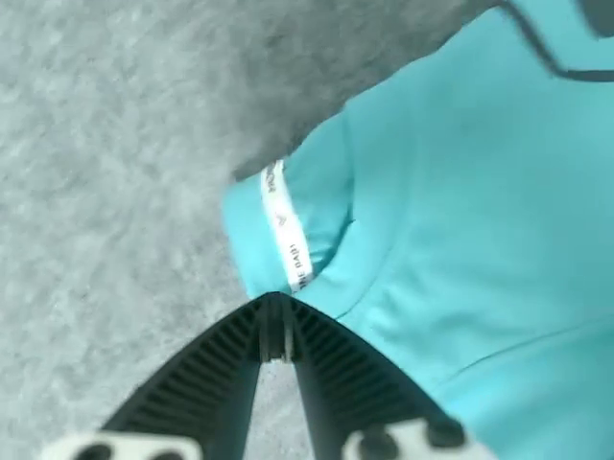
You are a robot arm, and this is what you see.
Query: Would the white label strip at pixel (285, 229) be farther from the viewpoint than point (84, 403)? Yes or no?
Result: No
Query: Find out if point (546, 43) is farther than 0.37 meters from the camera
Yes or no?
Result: No
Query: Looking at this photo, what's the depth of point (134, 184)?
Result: Roughly 0.188 meters
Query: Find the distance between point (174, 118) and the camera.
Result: Roughly 0.179 meters
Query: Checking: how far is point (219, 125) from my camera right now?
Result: Roughly 0.178 meters
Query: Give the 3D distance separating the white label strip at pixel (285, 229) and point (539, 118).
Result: Roughly 0.105 meters
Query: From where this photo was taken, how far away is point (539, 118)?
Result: Roughly 0.163 meters
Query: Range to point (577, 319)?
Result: Roughly 0.182 meters
